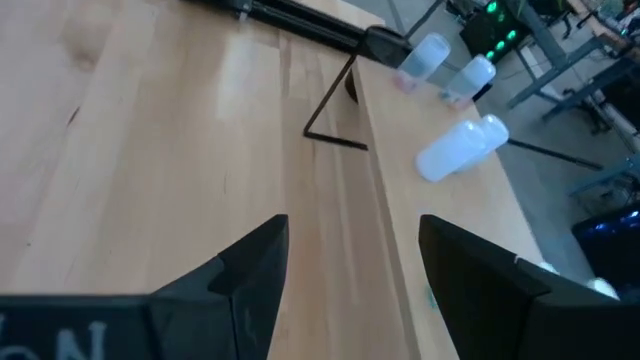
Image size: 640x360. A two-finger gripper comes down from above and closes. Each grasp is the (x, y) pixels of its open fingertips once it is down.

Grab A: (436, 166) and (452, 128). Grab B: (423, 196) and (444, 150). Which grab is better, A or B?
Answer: A

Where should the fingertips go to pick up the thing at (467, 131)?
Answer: [[431, 131], [470, 176]]

